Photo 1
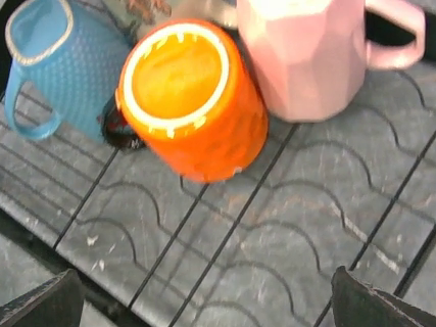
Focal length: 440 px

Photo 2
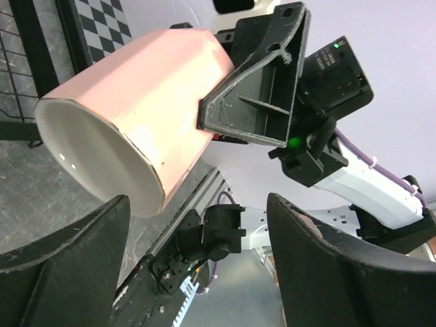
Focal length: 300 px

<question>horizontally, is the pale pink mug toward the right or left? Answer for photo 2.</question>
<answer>left</answer>
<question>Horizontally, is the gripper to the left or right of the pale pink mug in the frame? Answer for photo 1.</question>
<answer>left</answer>
